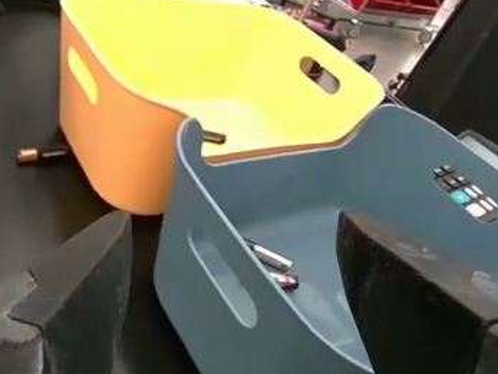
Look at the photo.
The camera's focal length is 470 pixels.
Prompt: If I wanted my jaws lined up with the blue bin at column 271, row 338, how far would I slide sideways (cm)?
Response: 3 cm to the right.

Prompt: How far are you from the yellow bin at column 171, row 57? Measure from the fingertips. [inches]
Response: 17 in.

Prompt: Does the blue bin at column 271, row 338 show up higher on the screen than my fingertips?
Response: No.

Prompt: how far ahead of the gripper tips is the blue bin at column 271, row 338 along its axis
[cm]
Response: 7 cm.

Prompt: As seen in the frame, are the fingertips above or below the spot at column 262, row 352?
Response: Above.

